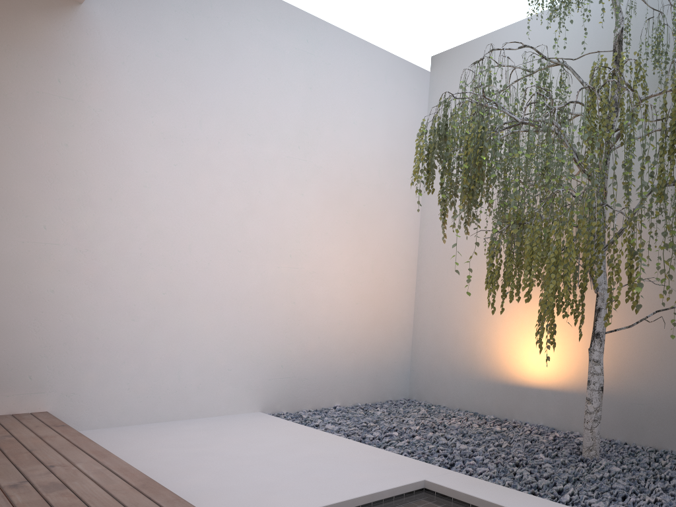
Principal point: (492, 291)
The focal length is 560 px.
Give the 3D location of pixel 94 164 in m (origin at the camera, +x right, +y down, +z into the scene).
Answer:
(-2.49, -0.79, 3.44)

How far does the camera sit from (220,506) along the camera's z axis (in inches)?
88.0

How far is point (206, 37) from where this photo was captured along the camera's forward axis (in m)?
3.92

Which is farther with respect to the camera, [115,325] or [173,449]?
[115,325]

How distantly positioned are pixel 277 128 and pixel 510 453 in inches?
120

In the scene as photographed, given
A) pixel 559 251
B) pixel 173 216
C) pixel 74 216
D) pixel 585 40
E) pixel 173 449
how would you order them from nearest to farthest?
1. pixel 559 251
2. pixel 173 449
3. pixel 74 216
4. pixel 173 216
5. pixel 585 40

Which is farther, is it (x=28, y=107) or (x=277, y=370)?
(x=277, y=370)

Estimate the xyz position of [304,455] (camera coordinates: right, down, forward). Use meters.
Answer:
(-1.03, 0.91, 3.06)

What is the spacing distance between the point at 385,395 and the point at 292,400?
3.06 feet

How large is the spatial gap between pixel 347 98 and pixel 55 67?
2.04 meters

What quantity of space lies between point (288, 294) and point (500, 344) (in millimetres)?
1771

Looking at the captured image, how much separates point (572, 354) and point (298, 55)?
3.25 metres

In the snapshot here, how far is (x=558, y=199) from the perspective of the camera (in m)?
2.76

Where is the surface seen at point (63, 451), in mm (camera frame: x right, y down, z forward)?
(-1877, 706, 2437)

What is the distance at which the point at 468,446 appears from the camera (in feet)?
11.6

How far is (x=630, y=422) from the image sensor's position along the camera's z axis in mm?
3845

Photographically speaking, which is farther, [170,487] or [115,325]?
[115,325]

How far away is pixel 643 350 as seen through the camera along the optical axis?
12.5 ft

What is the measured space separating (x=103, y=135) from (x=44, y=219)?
0.62 meters

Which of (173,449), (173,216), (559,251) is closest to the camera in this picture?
(559,251)

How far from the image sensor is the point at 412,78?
535 cm

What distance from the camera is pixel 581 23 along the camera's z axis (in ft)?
14.3

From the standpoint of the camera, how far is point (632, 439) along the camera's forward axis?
383 cm
